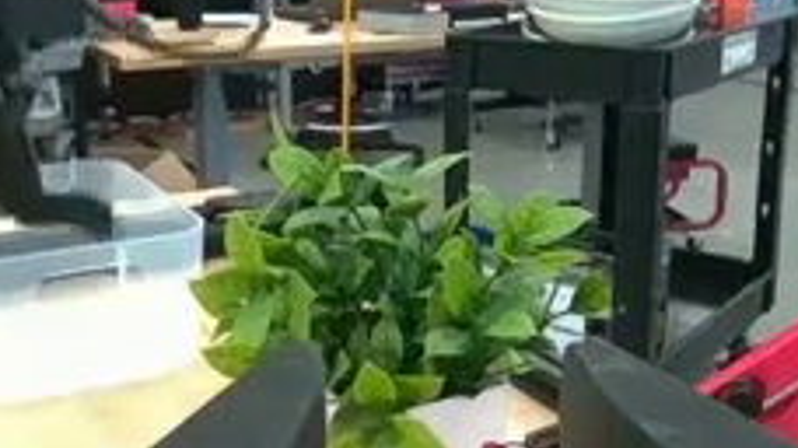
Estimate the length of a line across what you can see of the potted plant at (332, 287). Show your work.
True size ≈ 11.8 cm
Opposite edges: (233, 221), (507, 404)
Size in the image = √((507 - 233)² + (404 - 221)²) = 329 px
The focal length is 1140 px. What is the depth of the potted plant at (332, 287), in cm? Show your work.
Distance from the camera = focal length × true size / size in the image = 1140 × 11.8 / 329 = 40.9 cm
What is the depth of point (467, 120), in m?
2.093
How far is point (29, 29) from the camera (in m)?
0.560
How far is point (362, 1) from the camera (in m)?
2.715
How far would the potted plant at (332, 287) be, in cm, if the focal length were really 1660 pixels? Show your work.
Distance from the camera = focal length × true size / size in the image = 1660 × 11.8 / 329 = 59.5 cm
